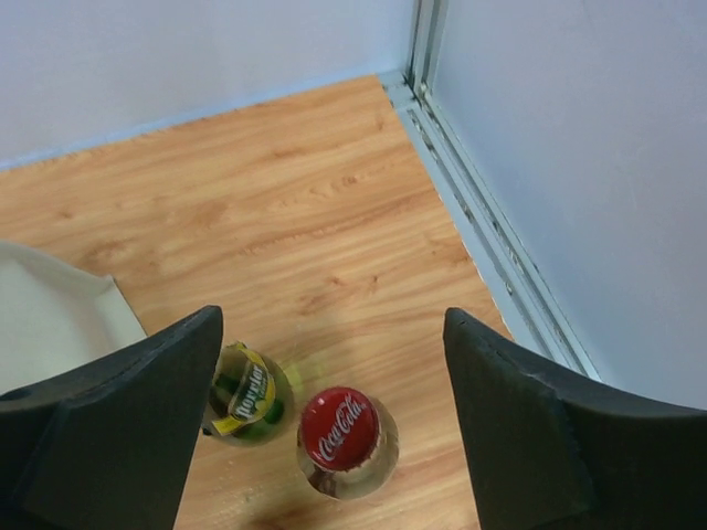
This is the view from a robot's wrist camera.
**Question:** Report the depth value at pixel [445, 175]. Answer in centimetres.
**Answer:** 50.7 centimetres

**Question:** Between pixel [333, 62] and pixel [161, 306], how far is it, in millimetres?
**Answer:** 354 millimetres

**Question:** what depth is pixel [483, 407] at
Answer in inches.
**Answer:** 4.3 inches

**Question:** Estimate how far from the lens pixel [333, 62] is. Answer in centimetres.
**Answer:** 53.3 centimetres

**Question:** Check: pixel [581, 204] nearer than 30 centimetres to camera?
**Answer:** no

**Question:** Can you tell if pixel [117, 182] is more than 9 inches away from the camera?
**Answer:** yes

